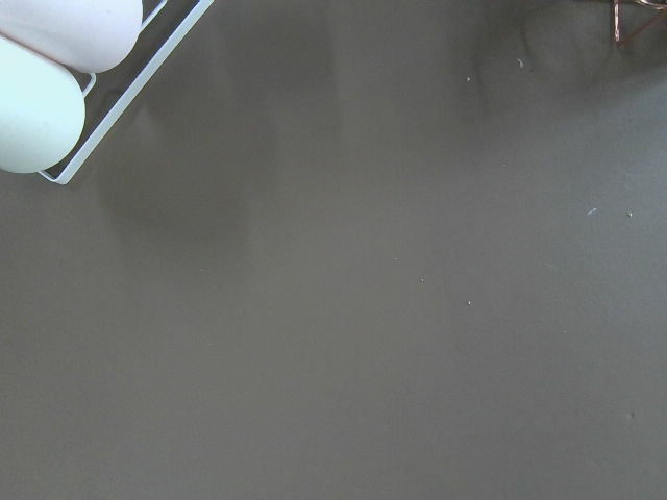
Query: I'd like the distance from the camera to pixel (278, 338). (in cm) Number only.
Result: 38.5
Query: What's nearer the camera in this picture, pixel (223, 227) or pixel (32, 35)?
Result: pixel (32, 35)
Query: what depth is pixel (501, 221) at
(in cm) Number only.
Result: 39.5
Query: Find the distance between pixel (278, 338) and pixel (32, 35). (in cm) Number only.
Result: 25.3
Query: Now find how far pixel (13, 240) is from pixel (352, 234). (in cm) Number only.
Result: 26.8
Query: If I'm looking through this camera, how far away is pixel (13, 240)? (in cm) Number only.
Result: 38.0
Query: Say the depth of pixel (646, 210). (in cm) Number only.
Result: 40.0
